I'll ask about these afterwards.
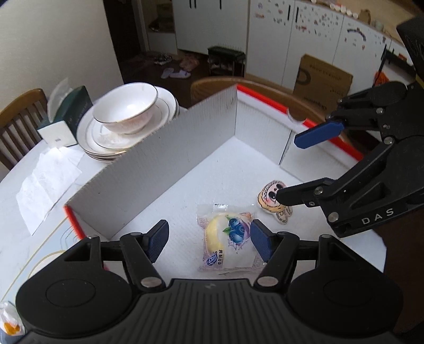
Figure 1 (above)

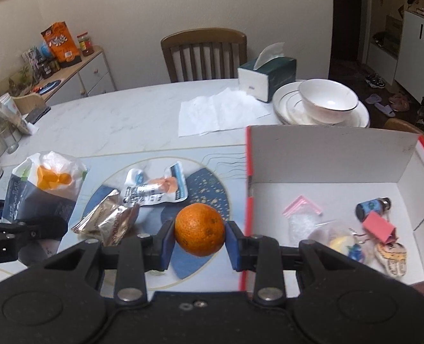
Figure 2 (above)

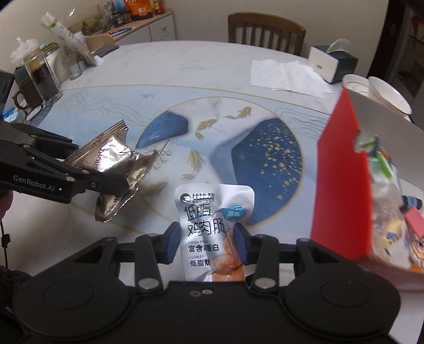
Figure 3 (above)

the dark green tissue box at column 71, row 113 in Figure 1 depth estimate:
34 cm
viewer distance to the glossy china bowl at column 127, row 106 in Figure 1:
33 cm
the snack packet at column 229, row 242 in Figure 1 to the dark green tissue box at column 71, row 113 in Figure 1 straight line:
40 cm
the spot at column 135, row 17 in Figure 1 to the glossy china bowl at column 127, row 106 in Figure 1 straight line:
289 cm
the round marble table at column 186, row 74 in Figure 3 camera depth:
40 cm
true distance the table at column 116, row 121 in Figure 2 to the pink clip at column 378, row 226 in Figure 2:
58 cm
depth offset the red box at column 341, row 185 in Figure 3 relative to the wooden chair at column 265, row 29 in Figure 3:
-71 cm
